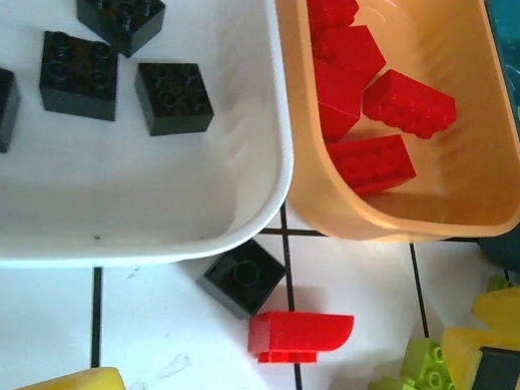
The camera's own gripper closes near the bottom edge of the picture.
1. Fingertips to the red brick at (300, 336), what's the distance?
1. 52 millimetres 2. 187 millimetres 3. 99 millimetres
3
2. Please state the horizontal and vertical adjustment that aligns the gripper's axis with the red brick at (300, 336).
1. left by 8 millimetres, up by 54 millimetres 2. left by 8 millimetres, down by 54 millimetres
2
